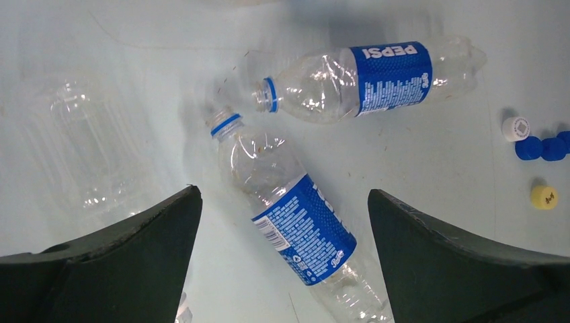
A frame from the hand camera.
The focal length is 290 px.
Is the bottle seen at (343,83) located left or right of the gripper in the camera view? right
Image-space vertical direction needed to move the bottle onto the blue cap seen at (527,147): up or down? down
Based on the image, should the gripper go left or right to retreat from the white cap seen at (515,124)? left
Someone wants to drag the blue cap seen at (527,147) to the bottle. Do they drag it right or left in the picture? left
